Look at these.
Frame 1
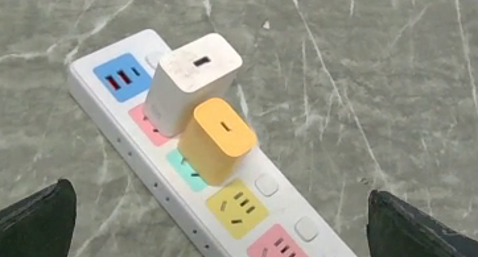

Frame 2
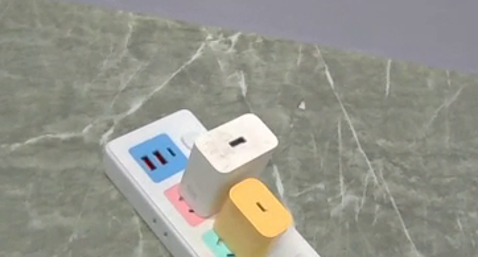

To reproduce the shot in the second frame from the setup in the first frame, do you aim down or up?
up
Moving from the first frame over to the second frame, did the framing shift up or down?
up
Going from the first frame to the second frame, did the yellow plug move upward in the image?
no
